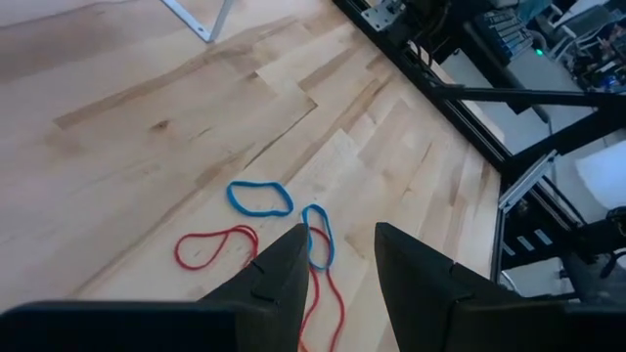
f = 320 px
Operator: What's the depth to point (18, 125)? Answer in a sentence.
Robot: From the lens, point (18, 125) is about 9.5 in away.
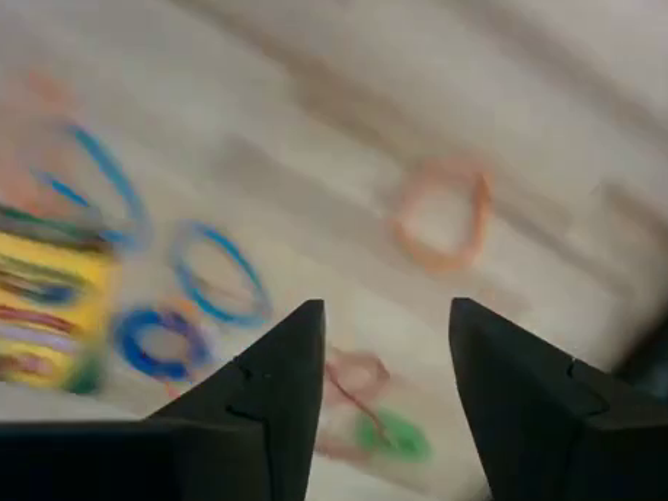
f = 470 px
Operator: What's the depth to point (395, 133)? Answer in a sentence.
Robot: From the lens, point (395, 133) is about 10.2 in away.
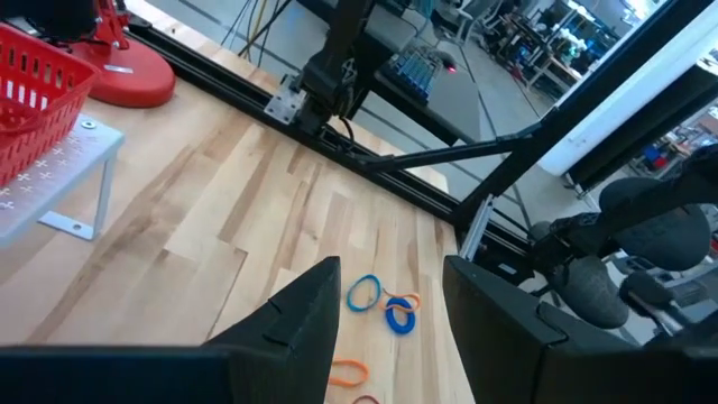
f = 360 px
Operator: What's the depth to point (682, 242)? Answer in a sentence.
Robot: From the lens, point (682, 242) is about 52.7 in away.
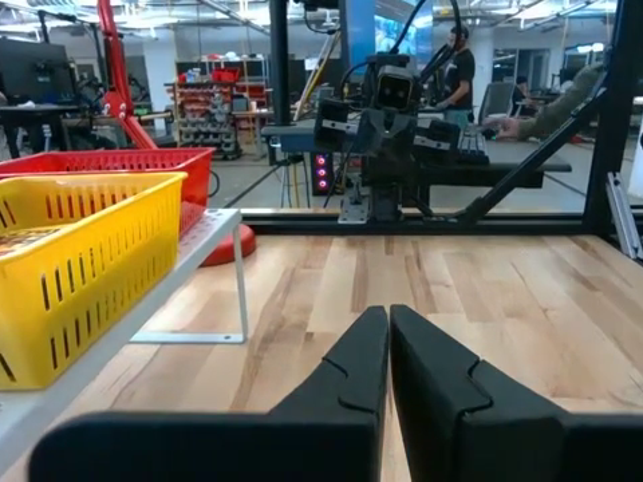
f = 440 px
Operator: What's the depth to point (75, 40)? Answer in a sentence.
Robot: From the lens, point (75, 40) is about 158.9 in away.
